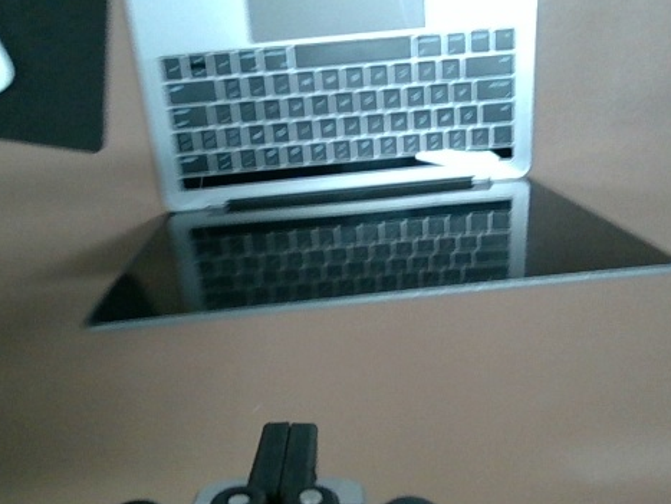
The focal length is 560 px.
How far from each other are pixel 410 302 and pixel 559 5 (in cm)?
26.9

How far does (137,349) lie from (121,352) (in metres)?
0.014

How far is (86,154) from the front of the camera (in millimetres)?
435

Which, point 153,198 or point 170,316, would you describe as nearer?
point 170,316

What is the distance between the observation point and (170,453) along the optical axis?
53.5 centimetres

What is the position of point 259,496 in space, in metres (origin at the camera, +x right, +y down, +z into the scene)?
(-0.016, 0.052, 0.119)

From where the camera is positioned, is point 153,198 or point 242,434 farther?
point 242,434

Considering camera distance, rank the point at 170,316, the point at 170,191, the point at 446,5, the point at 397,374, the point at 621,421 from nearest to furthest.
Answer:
the point at 170,316
the point at 446,5
the point at 170,191
the point at 397,374
the point at 621,421

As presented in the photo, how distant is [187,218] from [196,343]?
0.401 ft

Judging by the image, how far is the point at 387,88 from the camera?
432 mm

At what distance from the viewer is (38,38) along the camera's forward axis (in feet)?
1.321

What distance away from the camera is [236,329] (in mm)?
496

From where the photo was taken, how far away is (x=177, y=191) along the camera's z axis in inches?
17.60

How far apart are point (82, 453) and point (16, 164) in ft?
0.913

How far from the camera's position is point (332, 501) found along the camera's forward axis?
0.385 ft

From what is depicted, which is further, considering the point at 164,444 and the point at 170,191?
the point at 164,444

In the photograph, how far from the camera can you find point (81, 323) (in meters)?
0.482

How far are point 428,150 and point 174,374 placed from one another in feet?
0.986

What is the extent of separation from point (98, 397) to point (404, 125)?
0.365 m

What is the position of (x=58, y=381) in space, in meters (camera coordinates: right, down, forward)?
(-0.252, 0.117, 0.499)

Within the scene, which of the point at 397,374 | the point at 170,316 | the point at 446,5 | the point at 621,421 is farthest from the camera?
the point at 621,421

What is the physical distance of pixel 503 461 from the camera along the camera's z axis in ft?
1.873

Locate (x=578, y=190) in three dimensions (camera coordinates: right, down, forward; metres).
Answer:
(0.209, -0.053, 0.480)
